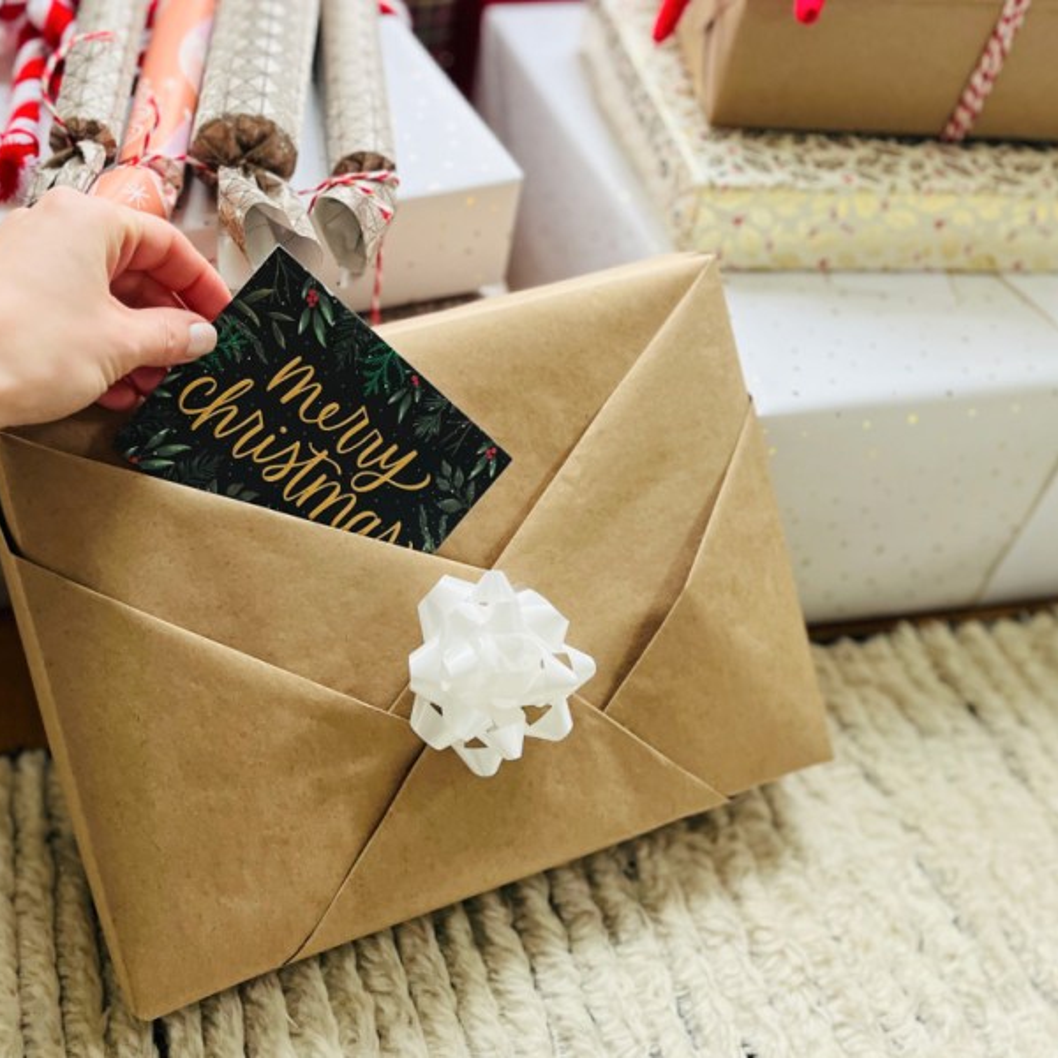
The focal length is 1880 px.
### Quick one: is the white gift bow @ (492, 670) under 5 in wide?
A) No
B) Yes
B

